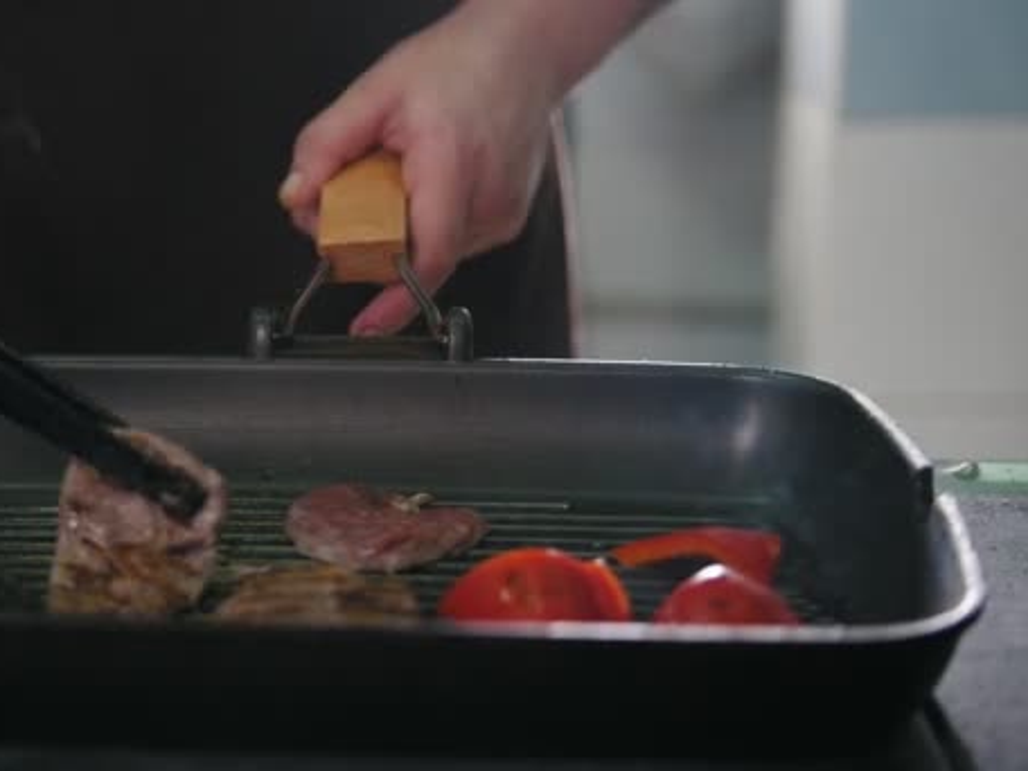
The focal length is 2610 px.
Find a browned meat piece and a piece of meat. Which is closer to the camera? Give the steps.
Browned meat piece: pixel (379, 528), depth ≈ 101.3 cm
Piece of meat: pixel (318, 598), depth ≈ 91.6 cm
Compare the depths: 91.6 < 101.3
Answer: piece of meat
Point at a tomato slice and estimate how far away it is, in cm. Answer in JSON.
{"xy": [537, 589], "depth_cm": 92.9}
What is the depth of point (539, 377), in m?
1.097
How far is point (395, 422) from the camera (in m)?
1.100
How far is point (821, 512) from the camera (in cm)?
103.3
